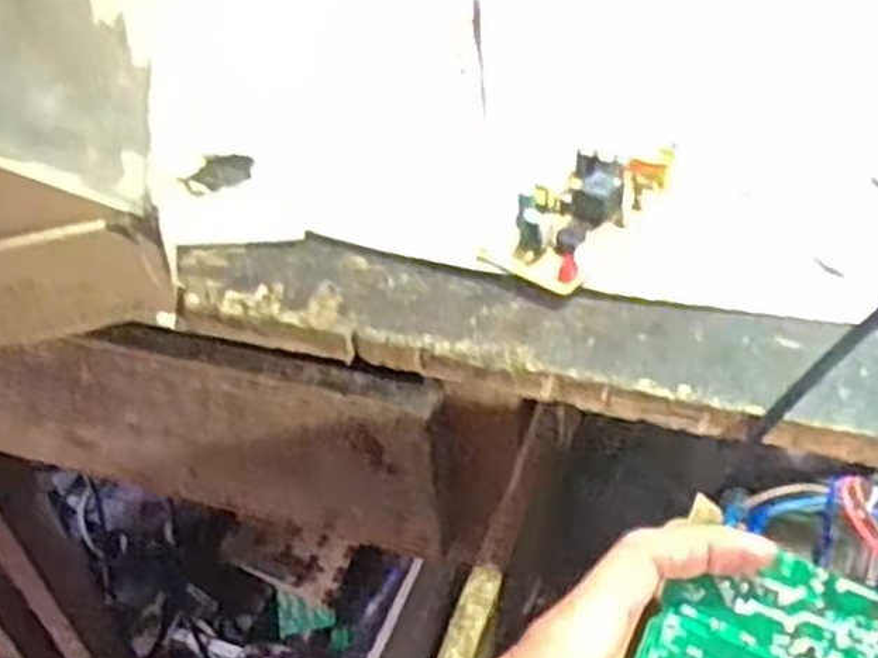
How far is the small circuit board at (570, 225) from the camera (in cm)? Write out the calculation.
Edges: (670, 147), (542, 292)
Physical size ≈ 8.6 cm
Apparent size = √((670 - 542)² + (292 - 147)²) = 193 px
Focal length ≈ 1030 px
Distance = focal length × physical size / apparent size = 1030 × 8.6 / 193 = 45.9 cm
